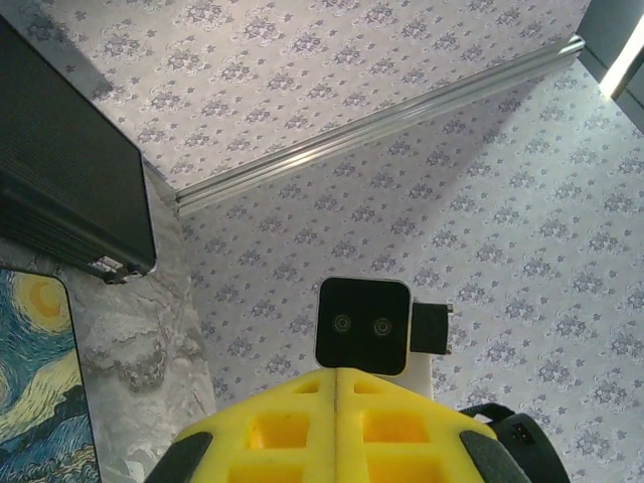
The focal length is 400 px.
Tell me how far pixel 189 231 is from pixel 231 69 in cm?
38.1

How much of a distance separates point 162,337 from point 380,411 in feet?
1.86

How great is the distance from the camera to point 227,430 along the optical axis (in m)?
0.06

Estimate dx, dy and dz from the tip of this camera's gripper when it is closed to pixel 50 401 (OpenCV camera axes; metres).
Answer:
(-0.175, 0.065, 0.152)

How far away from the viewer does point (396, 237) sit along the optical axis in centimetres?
80.3

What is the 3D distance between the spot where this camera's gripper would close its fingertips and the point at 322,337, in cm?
8.5

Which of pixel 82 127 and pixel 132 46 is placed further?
pixel 132 46

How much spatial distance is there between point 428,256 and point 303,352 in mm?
307

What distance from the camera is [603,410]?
0.64 metres

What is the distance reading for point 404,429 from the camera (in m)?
0.07

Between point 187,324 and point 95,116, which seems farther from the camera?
point 187,324

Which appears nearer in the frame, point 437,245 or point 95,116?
point 95,116

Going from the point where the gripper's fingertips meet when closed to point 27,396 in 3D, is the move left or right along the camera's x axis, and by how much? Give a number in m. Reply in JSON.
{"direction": "left", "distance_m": 0.179}

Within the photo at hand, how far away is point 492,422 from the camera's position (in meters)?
0.24

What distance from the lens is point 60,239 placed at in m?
0.38

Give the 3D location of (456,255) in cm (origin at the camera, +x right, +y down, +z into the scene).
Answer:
(25.3, 2.5, 77.1)

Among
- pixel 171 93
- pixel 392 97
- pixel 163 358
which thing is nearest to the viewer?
pixel 163 358

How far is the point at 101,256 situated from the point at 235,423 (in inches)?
16.71

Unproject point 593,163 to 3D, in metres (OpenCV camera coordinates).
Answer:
(0.537, -0.159, 0.788)

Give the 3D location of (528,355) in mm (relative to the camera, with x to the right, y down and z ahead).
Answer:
(352, 198, 684)

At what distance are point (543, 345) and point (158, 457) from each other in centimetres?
62.4

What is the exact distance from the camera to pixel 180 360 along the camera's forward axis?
59.5 cm

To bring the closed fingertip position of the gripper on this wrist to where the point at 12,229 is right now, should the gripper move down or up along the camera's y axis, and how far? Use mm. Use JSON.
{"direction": "up", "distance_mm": 46}

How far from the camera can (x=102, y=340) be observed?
1.444 ft

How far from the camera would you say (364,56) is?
73.3 centimetres

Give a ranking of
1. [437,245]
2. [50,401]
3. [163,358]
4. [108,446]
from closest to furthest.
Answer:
[50,401], [108,446], [163,358], [437,245]

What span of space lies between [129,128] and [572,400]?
889mm
